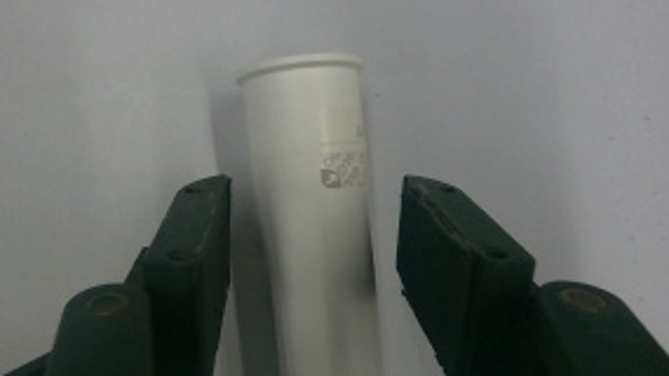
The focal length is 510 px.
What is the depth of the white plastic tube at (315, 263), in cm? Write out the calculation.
Real span: about 1.9 cm
Edges: (271, 267), (369, 260)
Span in pixels = sqrt((369 - 271)^2 + (267 - 260)^2) = 98 px
Distance from the camera = focal length * real span / span in pixels = 510 * 1.9 / 98 = 9.9 cm
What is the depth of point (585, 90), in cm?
12.8
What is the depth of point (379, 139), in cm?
12.2
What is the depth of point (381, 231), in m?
0.122
